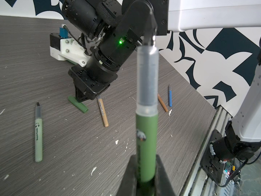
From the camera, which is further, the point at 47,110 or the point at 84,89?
the point at 47,110

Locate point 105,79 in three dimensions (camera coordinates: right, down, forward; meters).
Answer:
(-0.049, -0.036, 0.258)

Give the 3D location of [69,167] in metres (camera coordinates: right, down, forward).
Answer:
(-0.120, 0.128, 0.265)

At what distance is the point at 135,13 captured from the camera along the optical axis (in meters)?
0.156

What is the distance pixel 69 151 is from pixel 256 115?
428mm

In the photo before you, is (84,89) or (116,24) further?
(84,89)

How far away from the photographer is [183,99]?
53.5 centimetres

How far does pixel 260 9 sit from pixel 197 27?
0.077 meters

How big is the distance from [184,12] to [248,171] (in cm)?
58.7

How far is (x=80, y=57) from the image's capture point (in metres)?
0.267

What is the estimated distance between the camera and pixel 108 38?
0.209 m

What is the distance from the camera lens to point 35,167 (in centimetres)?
24.9

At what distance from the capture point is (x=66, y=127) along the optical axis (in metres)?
0.305

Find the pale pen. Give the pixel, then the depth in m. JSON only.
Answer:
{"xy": [39, 132], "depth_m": 0.271}

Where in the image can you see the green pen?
(146, 139)

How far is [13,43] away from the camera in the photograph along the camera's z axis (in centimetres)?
38.2

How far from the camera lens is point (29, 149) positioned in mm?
261

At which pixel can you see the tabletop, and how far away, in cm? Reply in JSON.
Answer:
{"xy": [2, 64], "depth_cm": 33.7}

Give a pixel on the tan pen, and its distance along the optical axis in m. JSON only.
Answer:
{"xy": [102, 111], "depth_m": 0.348}

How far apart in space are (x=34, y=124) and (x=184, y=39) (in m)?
0.715

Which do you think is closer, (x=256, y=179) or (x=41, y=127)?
(x=41, y=127)
